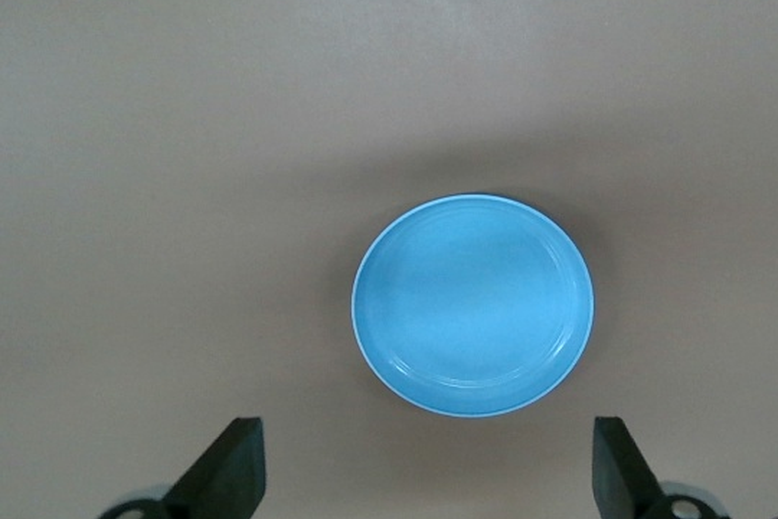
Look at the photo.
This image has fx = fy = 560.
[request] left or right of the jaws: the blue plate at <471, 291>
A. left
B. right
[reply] B.
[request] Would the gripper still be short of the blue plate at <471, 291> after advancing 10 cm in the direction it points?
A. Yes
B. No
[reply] A.
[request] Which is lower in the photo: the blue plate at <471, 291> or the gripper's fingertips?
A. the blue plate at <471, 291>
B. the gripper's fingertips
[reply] B.
